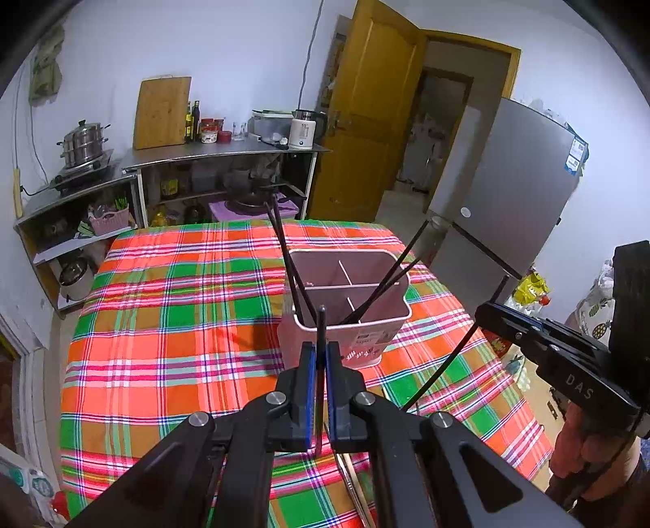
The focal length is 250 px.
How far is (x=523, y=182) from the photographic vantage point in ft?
2.612

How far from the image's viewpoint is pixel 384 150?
1821 mm

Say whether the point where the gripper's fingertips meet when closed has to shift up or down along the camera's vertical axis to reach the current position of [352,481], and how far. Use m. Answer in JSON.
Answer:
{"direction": "down", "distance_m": 0.195}

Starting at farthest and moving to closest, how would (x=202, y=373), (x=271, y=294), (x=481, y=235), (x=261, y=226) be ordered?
(x=481, y=235)
(x=261, y=226)
(x=271, y=294)
(x=202, y=373)

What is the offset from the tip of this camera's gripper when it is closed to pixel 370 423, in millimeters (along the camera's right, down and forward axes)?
(16, 9, -61)

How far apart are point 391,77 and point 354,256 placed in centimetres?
185.3

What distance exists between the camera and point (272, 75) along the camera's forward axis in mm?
1213

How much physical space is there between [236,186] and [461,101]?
2979 millimetres

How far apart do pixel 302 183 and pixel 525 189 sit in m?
1.356

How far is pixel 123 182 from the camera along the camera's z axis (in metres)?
0.777

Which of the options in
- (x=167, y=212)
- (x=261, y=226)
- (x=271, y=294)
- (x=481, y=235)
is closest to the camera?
(x=271, y=294)

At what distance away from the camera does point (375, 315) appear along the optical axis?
1.123ft

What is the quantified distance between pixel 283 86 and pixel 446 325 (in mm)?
1766

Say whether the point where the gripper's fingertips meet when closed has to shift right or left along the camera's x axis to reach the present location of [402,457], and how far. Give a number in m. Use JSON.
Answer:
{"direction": "right", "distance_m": 0.021}

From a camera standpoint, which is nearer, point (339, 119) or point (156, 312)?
point (156, 312)

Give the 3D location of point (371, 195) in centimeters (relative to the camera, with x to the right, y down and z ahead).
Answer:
(44.8, -79.6, 211.5)

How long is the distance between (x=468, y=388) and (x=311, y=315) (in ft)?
0.980

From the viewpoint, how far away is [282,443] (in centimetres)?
6.7

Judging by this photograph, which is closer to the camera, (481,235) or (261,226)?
(261,226)

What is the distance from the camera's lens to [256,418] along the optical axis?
69 millimetres

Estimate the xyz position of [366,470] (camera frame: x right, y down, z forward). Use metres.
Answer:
(0.054, 0.226, 0.237)

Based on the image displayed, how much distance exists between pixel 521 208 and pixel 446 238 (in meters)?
0.477

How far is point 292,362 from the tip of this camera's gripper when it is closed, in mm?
180

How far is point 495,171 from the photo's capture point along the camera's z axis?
0.895 meters

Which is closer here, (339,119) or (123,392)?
(123,392)

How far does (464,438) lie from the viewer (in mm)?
53

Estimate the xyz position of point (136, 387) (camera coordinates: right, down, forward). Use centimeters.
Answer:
(-24.1, 13.4, 23.8)
